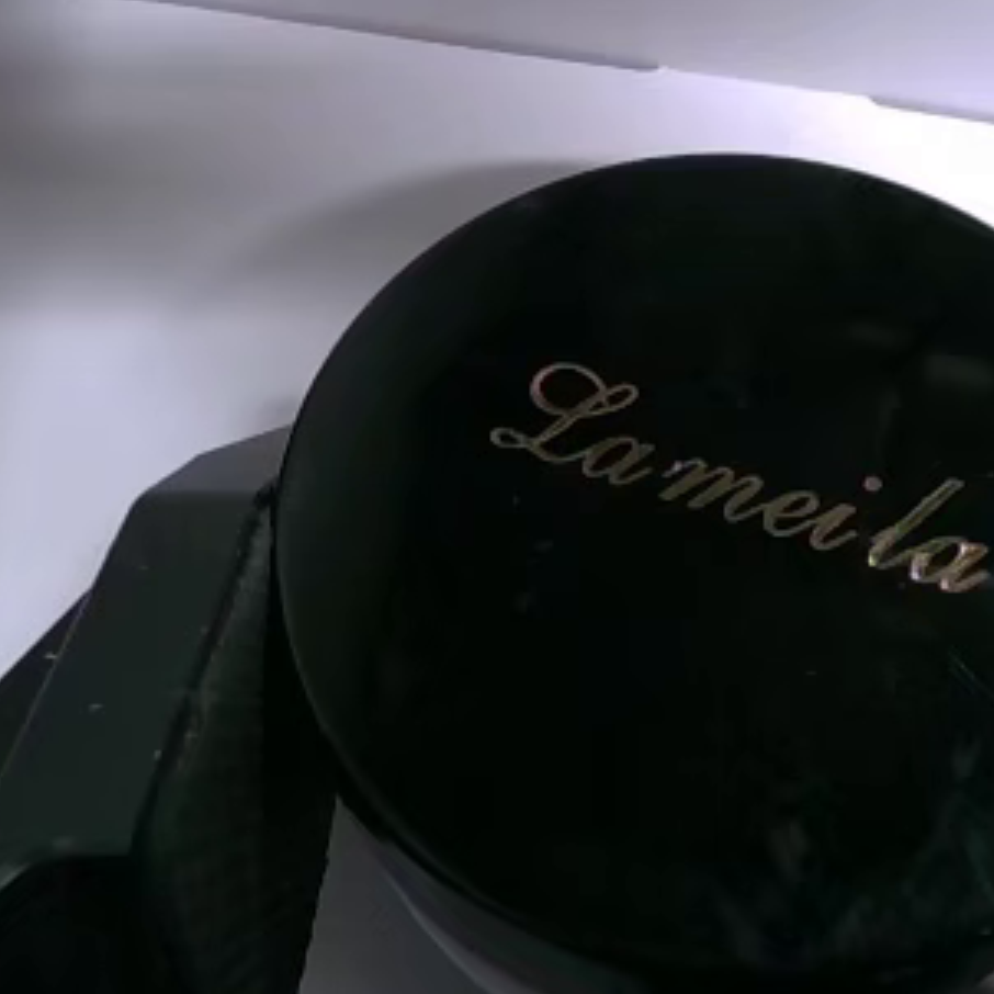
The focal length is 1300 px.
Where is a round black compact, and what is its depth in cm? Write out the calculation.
Pixel: (745, 567)
Edges: (504, 209), (988, 970)
Apparent span = sqrt((988 - 504)**2 + (970 - 209)**2) = 902 px
Actual span ~ 4.8 cm
Depth = focal length * actual span / apparent span = 1300 * 4.8 / 902 = 6.9 cm
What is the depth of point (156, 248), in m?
0.107
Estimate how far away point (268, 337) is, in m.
0.106
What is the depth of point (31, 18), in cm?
11.2
